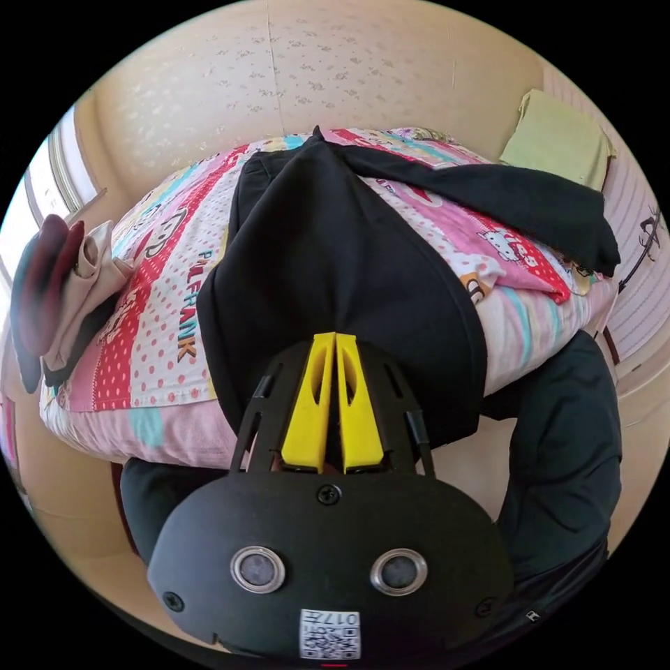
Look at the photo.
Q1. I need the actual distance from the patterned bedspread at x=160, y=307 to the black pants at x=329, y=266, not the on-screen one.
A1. 25.0 cm.

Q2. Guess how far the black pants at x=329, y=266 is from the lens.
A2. 23.6 cm.

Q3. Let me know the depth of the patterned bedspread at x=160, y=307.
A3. 21.5 cm.

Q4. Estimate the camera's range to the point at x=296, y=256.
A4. 23.8 cm.

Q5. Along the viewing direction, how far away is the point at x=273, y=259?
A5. 22.6 cm.

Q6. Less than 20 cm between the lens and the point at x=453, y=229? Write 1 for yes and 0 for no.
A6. 0

